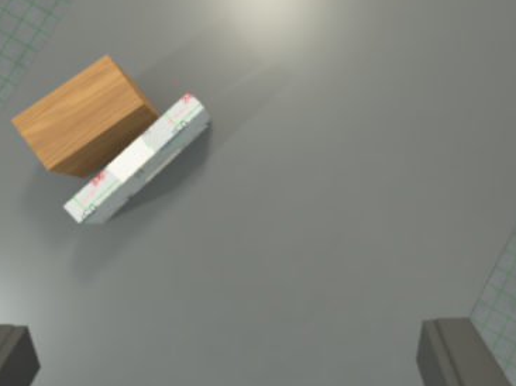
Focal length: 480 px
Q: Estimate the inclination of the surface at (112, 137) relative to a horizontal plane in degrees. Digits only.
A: 90
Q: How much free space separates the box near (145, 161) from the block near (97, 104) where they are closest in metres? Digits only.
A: 0.014
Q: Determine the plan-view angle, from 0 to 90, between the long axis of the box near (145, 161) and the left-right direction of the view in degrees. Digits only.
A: 44
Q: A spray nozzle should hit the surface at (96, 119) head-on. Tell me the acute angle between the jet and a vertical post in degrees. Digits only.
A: 0
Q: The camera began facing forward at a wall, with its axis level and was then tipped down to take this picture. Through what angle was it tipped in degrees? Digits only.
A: 86
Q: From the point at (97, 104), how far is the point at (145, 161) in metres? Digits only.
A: 0.062
